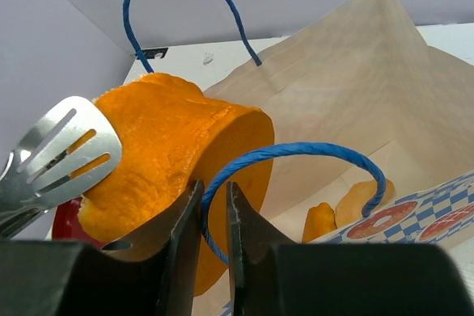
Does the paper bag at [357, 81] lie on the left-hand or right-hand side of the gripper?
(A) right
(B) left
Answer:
A
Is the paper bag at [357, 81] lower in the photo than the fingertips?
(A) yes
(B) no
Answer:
B
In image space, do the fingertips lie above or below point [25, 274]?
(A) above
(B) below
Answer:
A
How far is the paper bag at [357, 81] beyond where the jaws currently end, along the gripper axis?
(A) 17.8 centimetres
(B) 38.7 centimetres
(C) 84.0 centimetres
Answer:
A
